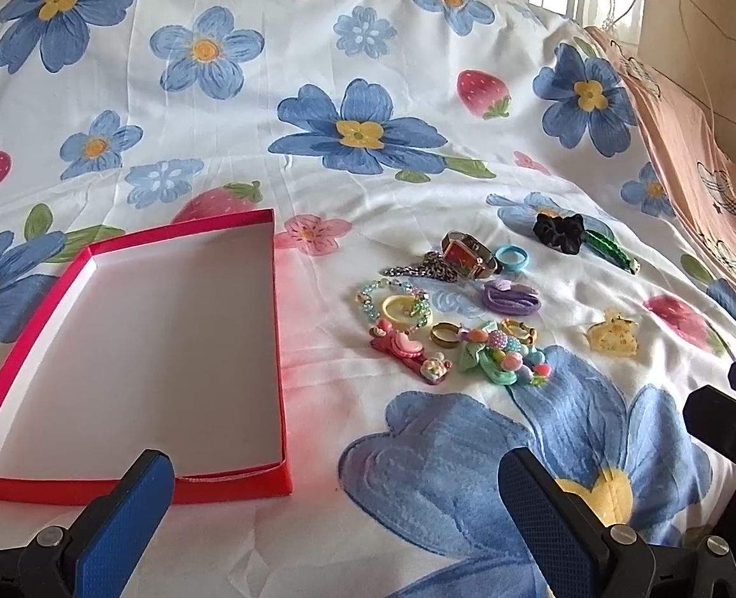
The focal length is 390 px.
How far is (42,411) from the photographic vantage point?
0.643 feet

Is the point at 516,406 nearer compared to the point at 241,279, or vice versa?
the point at 516,406

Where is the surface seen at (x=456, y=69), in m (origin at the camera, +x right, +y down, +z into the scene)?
(0.178, -0.448, 0.657)

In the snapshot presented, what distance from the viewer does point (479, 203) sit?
482 mm

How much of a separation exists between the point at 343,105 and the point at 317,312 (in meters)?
0.478

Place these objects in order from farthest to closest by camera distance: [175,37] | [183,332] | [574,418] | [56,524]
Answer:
[175,37], [183,332], [574,418], [56,524]

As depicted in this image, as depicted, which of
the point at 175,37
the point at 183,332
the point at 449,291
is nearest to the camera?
the point at 183,332

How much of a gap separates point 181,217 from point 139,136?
0.749 ft

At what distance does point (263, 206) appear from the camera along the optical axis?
0.425 m

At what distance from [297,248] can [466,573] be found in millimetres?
306

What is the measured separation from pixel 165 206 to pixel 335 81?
0.366 metres

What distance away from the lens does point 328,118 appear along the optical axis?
0.616 metres

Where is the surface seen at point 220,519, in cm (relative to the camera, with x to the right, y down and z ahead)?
(-6.6, 10.0, 14.9)

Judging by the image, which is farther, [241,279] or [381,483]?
[241,279]

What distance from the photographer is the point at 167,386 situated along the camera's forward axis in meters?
0.224

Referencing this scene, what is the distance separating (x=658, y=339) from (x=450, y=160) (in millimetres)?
418

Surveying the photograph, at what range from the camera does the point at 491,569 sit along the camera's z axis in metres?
0.143

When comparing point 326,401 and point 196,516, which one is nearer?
point 196,516

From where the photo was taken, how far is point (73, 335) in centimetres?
26.3

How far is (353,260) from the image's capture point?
0.357 metres

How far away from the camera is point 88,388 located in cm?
21.8

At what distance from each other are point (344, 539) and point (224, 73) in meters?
0.643

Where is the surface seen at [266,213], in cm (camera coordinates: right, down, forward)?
(-10.1, -8.8, 38.1)
